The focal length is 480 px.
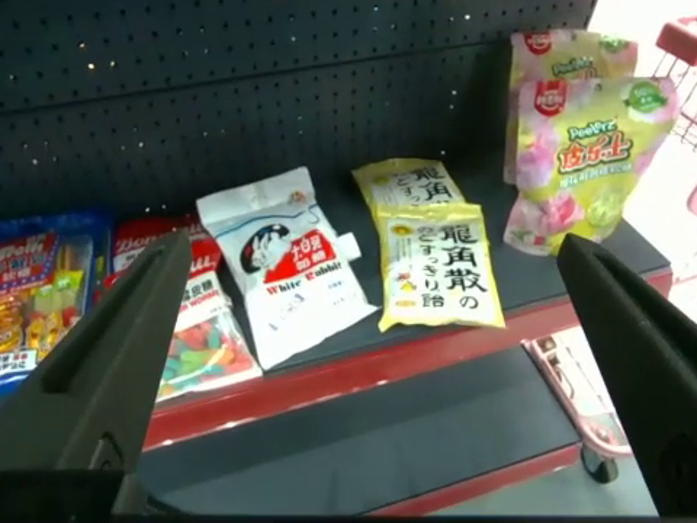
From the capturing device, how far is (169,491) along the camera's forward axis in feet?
2.488

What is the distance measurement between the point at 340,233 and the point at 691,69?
466 millimetres

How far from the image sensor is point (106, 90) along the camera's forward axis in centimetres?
51.5

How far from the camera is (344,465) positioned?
31.42 inches

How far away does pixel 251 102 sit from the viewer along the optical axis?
0.577 m

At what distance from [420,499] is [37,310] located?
2.063 feet

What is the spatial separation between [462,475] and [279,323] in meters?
0.500

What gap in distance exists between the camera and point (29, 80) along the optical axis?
486mm

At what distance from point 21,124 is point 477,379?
812 millimetres

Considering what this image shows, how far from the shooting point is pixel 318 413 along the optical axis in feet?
2.800

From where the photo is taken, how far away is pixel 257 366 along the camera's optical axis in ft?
1.566

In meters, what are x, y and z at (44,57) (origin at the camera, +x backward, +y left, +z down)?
(-0.477, 0.308, -0.206)

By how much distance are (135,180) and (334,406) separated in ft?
1.687

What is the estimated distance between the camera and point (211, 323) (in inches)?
18.91

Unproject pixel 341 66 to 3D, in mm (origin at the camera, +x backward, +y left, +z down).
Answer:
(-583, 8, -237)

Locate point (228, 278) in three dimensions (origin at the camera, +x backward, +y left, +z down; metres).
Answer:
(-0.531, 0.134, 0.020)

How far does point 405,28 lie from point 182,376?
47.0 cm

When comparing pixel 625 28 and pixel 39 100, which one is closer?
pixel 39 100

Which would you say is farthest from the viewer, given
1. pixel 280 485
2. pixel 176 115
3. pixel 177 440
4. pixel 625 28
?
pixel 280 485

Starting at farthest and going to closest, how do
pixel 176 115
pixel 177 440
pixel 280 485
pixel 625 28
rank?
pixel 280 485
pixel 625 28
pixel 176 115
pixel 177 440

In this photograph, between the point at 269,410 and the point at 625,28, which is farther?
the point at 625,28

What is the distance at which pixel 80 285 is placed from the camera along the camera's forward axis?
507 millimetres
